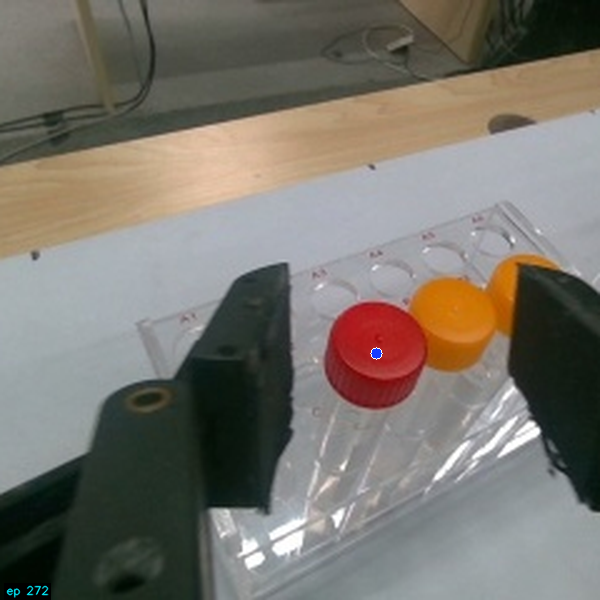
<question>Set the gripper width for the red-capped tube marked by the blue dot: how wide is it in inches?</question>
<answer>0.8 inches</answer>
